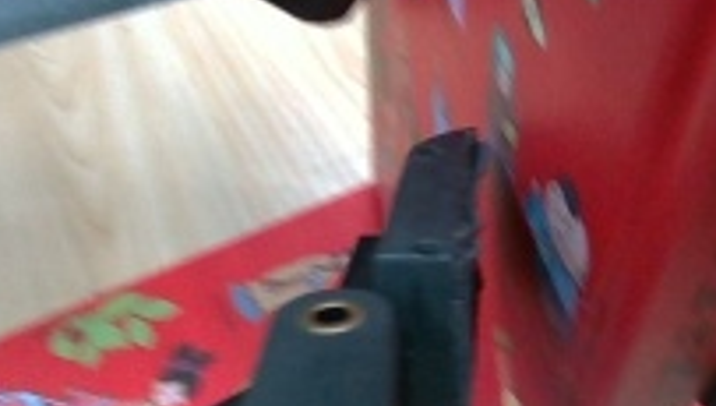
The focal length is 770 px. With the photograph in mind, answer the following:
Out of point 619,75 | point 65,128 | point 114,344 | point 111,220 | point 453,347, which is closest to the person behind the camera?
point 619,75

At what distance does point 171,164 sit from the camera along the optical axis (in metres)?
0.355

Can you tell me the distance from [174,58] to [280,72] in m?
0.054

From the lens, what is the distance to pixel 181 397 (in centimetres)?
25.5

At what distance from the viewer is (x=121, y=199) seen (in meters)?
0.345

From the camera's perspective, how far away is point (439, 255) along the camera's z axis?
75 millimetres

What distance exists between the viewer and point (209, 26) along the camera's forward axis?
413 millimetres

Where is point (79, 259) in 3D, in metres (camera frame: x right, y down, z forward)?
(-0.106, 0.021, 0.327)

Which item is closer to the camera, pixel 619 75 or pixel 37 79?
pixel 619 75

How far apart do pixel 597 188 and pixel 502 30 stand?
0.090 feet

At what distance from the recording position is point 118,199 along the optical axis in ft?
1.132

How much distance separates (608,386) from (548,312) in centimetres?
1.5

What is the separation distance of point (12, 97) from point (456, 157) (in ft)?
1.126

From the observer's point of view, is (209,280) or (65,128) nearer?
(209,280)

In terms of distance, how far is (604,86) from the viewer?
0.058 m

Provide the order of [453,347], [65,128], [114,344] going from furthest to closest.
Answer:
[65,128]
[114,344]
[453,347]

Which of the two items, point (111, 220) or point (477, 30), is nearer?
point (477, 30)

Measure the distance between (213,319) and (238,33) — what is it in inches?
7.27

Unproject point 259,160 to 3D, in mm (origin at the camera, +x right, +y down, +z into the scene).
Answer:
(-42, -19, 351)

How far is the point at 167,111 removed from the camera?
0.375 metres

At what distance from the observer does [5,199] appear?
351mm

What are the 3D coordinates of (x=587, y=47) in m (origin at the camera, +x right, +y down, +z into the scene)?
(0.019, -0.013, 0.060)

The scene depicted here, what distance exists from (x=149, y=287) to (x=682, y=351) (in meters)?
0.241
